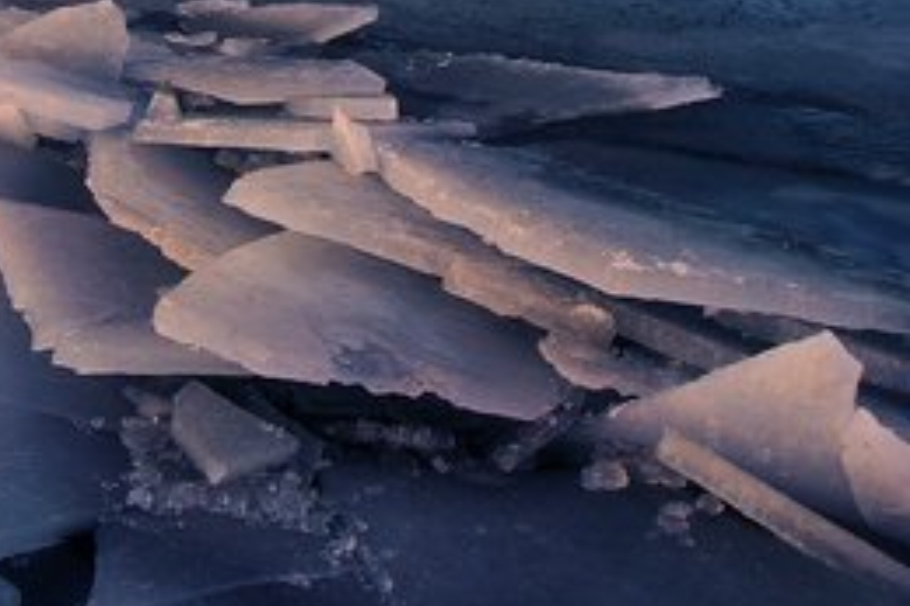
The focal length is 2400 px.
camera depth of the ice chunk at x=355, y=327 (m) = 3.3
3D dist the ice chunk at x=355, y=327 to the surface at x=12, y=250 (m) = 0.6
depth to the surface at x=708, y=401 (m) = 3.2
the surface at x=708, y=401–the surface at x=551, y=366 distance (m) = 0.3
the surface at x=551, y=366 camera depth (m) = 3.4
